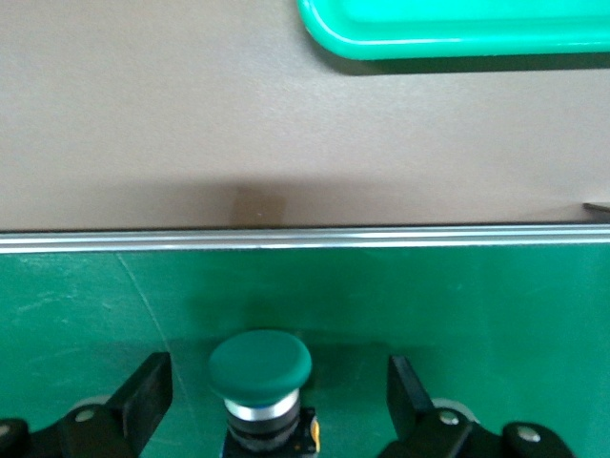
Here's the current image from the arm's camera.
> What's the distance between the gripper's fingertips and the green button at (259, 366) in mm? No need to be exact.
29 millimetres
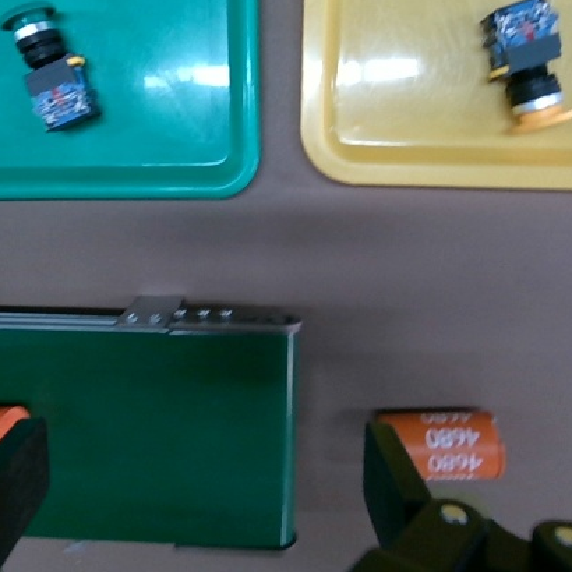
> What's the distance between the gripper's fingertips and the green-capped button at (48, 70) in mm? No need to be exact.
278 millimetres
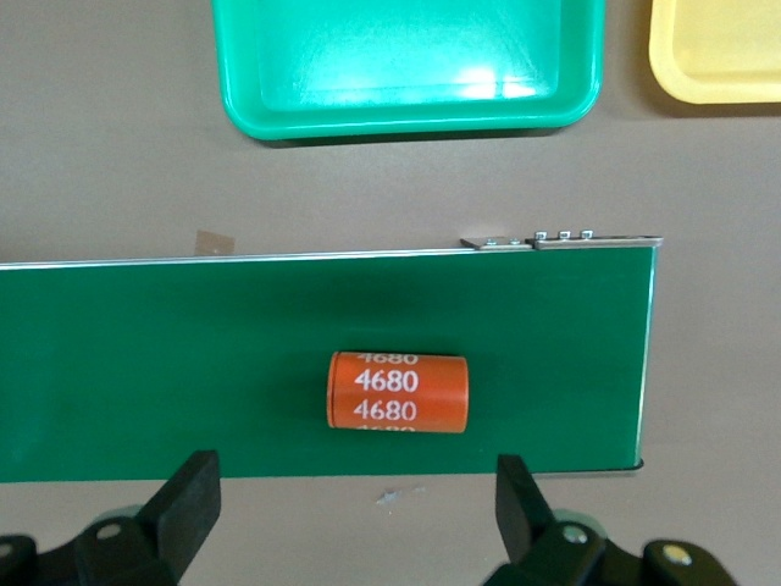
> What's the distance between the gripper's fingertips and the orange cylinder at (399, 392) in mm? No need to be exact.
102 millimetres
